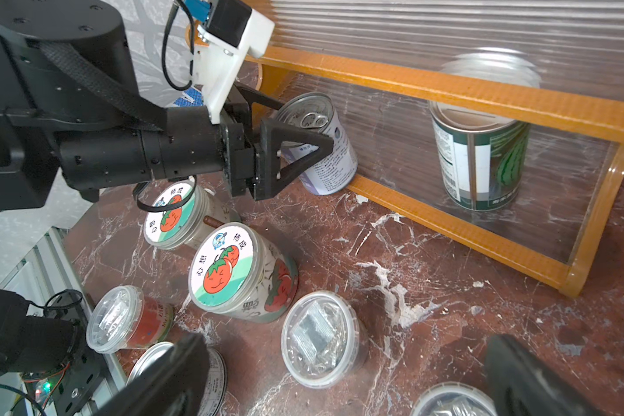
The end effector reaches the green-labelled can at column 481, row 141 with its fingertips after moving 9.6 centimetres right, 1.5 centimetres up and 13.8 centimetres forward.
